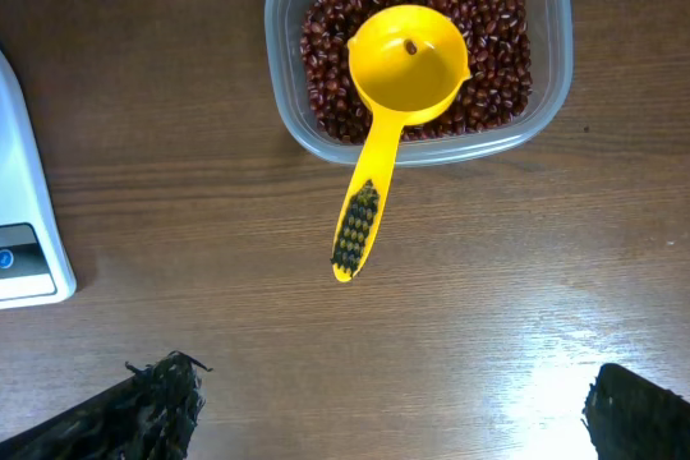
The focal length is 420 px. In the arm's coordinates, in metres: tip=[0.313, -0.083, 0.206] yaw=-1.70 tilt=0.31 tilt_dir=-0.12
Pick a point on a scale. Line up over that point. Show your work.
Scale: at (33, 276)
Spot straight below the gripper: (399, 241)
Error right in the picture ~ -0.269 m
Error up in the picture ~ -0.027 m
Picture right, in the arm's axes = (cos(yaw), sin(yaw)) = (cos(-1.70), sin(-1.70)) = (-0.129, -0.992)
Picture up, in the arm's axes = (-sin(yaw), cos(yaw)) = (0.992, -0.129)
Move = error right * picture right + error up * picture up = -0.269 * (-0.129, -0.992) + (-0.027) * (0.992, -0.129) = (0.008, 0.270) m
Goal = tip + move = (0.313, -0.083) + (0.008, 0.270) = (0.321, 0.187) m
Length of the move = sqrt(0.008**2 + 0.270**2) = 0.270 m
Lined up before the move (within 0.02 m)? 0.270 >= 0.02, so no
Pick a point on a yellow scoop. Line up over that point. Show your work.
Yellow scoop: at (408, 46)
Spot straight below the gripper: (399, 241)
Error right in the picture ~ 0.004 m
Error up in the picture ~ 0.126 m
Picture right, in the arm's axes = (cos(yaw), sin(yaw)) = (cos(-1.70), sin(-1.70)) = (-0.129, -0.992)
Picture up, in the arm's axes = (-sin(yaw), cos(yaw)) = (0.992, -0.129)
Move = error right * picture right + error up * picture up = 0.004 * (-0.129, -0.992) + 0.126 * (0.992, -0.129) = (0.124, -0.020) m
Goal = tip + move = (0.313, -0.083) + (0.124, -0.020) = (0.437, -0.103) m
Length of the move = sqrt(0.124**2 + (-0.020)**2) = 0.126 m
Lined up before the move (within 0.02 m)? 0.126 >= 0.02, so no
